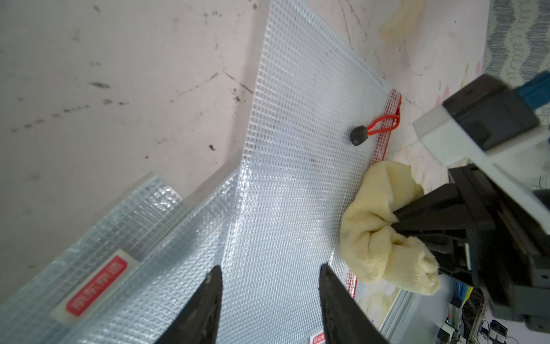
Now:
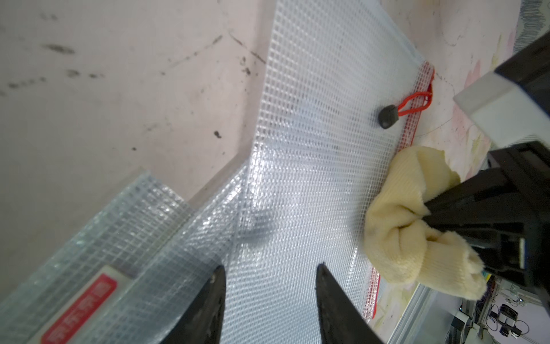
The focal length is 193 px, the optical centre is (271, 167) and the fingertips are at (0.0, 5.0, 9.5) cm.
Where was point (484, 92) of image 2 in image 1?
[428, 120]
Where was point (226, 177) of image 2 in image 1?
[217, 182]
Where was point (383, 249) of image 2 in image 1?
[354, 250]
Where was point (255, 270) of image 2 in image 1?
[242, 264]
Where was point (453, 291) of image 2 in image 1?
[411, 287]
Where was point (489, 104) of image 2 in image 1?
[433, 131]
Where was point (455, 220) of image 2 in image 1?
[417, 227]
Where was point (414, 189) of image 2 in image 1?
[382, 198]
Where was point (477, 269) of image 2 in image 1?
[432, 269]
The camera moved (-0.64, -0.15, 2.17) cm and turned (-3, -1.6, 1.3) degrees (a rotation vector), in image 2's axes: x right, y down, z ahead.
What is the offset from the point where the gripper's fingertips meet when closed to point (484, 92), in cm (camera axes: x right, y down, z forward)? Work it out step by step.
In image 1: (428, 120)
Lens distortion: small
Without the rotation = (428, 120) rotated by (3, 1.6, -1.3) degrees = (438, 104)
Disparity in x = 438 - 484 = -46 px
Pixels from centre = 438 - 271 = 167 px
Depth = (focal length · move right - pixels from centre · move ahead) / disparity = (193 · (-0.64) - 167 · 2.17) / (-46) = (-123.52 - 362.39) / (-46) = -485.91 / (-46) = 10.6 cm
Right of the camera ≈ 11.8 cm
Down from the camera ≈ -3.9 cm
Offset = (right, down, depth) - fingertips = (11.8, -3.9, 10.6) - (0.0, 5.0, 9.5) = (11.8, -8.9, 1.1) cm
If I closed now, would that point be between the fingertips? no
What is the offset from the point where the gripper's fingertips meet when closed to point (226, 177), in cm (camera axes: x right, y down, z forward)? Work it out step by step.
In image 1: (217, 182)
Lens distortion: small
Without the rotation = (217, 182) rotated by (3, 1.6, -1.3) degrees = (223, 173)
Disparity in y = 173 - 177 = -4 px, too small to triangulate
Depth by eye ≈ 8.8 cm
Right of the camera = (x - centre x) · depth / focal length = (226 - 271) · 8.8 / 193 = -2.1 cm
Down from the camera = (y - centre y) · depth / focal length = (177 - 167) · 8.8 / 193 = 0.5 cm
Offset = (right, down, depth) - fingertips = (-2.1, 0.5, 8.8) - (0.0, 5.0, 9.5) = (-2.1, -4.5, -0.7) cm
If I closed now, would that point be between the fingertips? no
